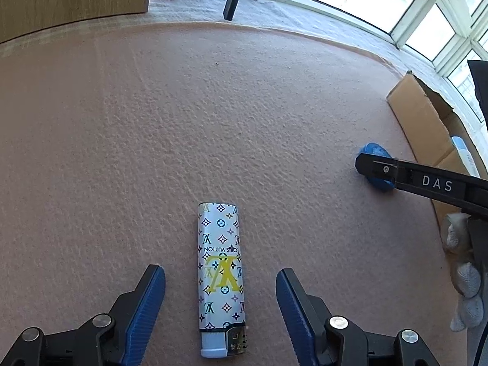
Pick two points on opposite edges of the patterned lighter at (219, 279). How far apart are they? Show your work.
True span: about 2.3 cm
Edge pixels: (197, 281), (242, 278)
Span in the image = sqrt((242 - 197)^2 + (281 - 278)^2) = 45 px
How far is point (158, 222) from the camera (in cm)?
13.8
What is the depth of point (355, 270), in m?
0.159
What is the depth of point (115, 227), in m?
0.130
